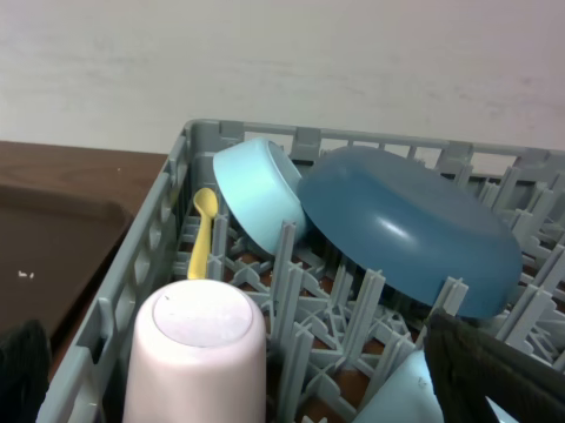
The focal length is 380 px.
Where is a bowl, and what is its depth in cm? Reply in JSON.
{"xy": [410, 227], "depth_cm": 27.3}
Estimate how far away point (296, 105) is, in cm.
57.8
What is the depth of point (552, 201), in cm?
47.3
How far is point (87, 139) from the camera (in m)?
0.622
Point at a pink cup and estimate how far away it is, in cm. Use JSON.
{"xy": [198, 363], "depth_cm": 14.5}
